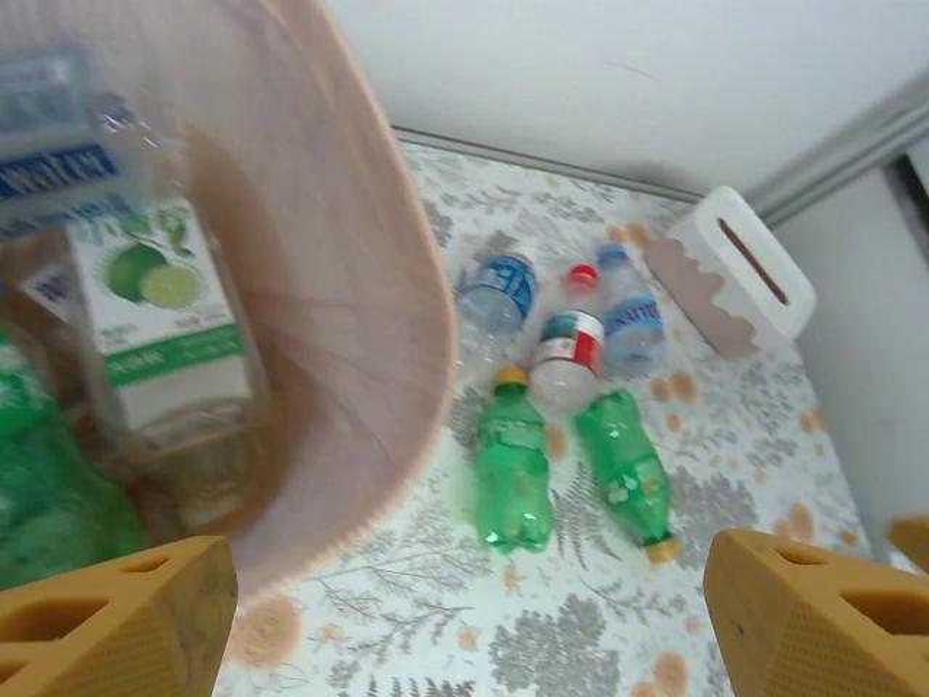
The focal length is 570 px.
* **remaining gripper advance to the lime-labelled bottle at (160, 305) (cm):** 15.7
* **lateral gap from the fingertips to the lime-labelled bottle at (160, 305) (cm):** left: 13.2
